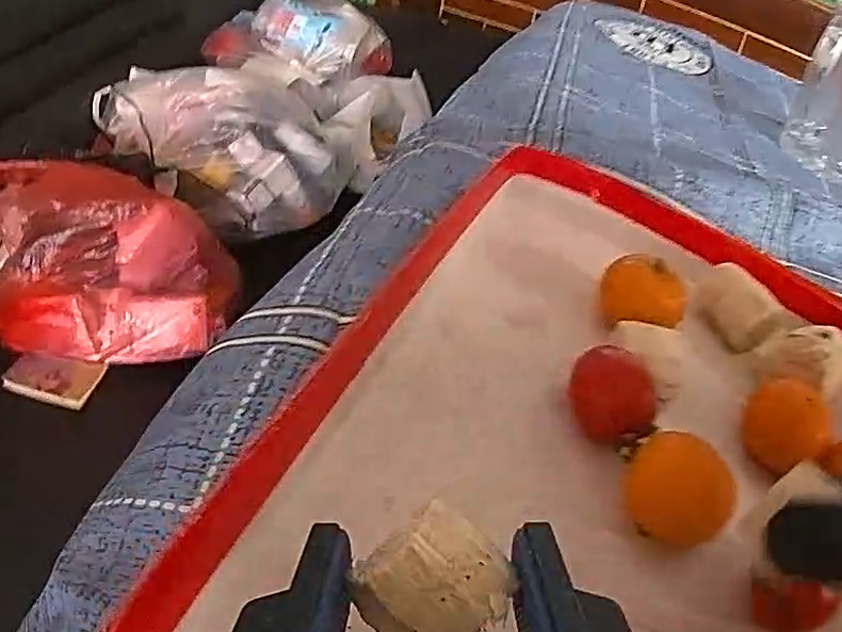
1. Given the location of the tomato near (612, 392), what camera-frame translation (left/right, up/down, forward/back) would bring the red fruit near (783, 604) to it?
left 4.5 centimetres, up 6.0 centimetres, forward 3.8 centimetres
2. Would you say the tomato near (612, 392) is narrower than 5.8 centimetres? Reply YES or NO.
YES
